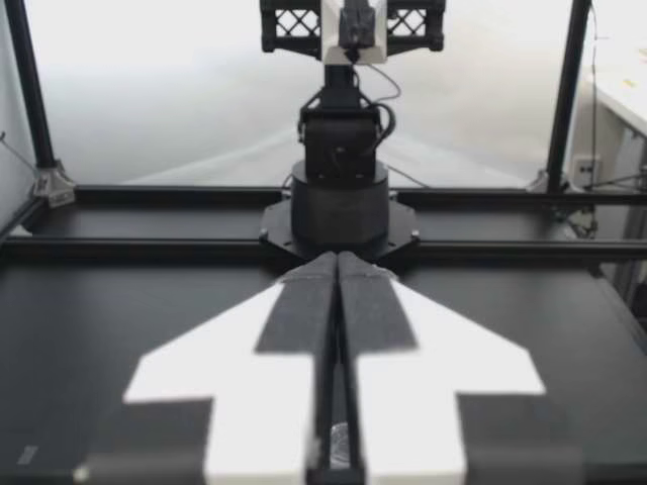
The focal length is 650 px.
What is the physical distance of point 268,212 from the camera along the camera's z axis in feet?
2.634

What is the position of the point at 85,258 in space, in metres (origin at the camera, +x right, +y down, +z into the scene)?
(-0.313, 0.023, 0.783)

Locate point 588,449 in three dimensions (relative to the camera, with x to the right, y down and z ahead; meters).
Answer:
(0.193, 0.166, 0.506)

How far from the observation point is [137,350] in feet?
2.054

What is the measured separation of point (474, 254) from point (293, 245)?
22.1 centimetres

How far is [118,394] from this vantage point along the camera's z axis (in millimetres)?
570

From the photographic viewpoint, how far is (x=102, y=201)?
3.052ft

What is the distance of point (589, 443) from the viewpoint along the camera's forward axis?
512mm

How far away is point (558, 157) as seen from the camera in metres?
0.925

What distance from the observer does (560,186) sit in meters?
0.945

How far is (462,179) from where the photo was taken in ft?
3.254

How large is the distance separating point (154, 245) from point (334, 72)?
309 millimetres

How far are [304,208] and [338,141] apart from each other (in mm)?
91

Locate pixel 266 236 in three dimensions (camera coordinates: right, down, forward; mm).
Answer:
(-89, -2, 744)

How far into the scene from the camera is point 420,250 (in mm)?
777
